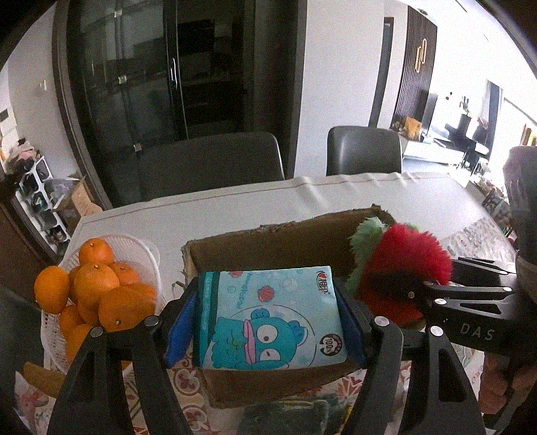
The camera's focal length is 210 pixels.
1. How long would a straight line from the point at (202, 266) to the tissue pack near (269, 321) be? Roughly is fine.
roughly 0.13 m
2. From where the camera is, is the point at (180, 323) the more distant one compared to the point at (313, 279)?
no
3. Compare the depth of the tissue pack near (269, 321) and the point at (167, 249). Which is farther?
the point at (167, 249)
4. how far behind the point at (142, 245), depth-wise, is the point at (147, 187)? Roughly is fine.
roughly 0.18 m
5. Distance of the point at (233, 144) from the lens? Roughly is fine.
roughly 0.46 m
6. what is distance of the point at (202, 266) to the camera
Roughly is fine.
roughly 0.20 m
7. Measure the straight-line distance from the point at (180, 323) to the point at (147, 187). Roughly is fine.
roughly 0.48 m
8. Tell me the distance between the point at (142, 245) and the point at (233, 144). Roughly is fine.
roughly 0.32 m
